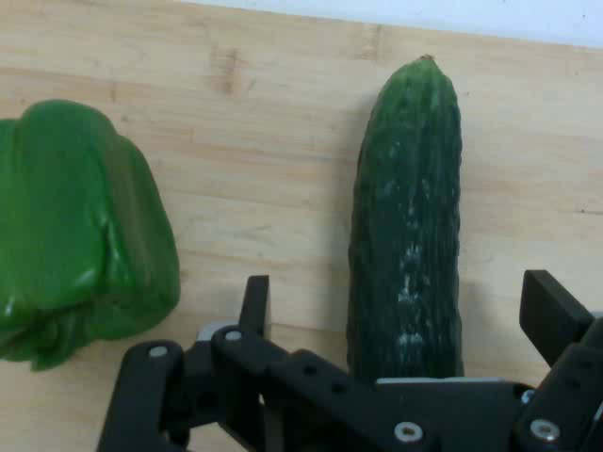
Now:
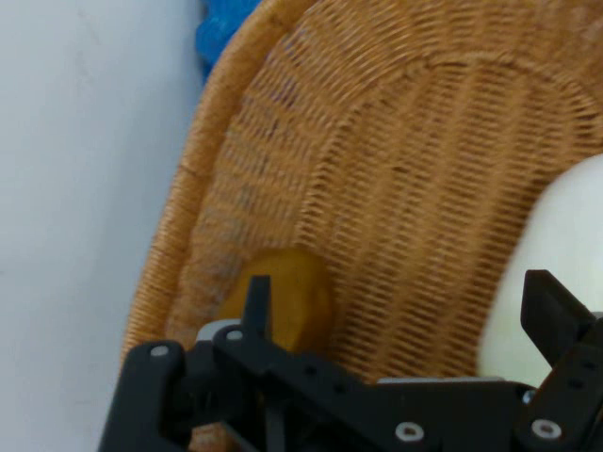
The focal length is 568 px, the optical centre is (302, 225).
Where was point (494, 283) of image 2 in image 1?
out of view
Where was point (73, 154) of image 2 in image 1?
out of view
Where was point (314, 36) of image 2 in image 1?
out of view
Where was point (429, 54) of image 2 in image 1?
out of view
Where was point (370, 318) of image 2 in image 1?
out of view
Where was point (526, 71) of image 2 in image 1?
out of view
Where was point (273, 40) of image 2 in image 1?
out of view
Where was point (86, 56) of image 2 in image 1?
out of view
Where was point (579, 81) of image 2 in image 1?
out of view
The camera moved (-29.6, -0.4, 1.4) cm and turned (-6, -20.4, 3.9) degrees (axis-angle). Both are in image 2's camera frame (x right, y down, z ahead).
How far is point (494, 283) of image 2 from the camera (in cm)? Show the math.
Same point in image 1: out of view, so can't triangulate
Depth by eye ≈ 29.9 cm
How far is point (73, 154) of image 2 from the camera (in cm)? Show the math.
Same point in image 1: out of view, so can't triangulate
Depth by eye ≈ 42.0 cm
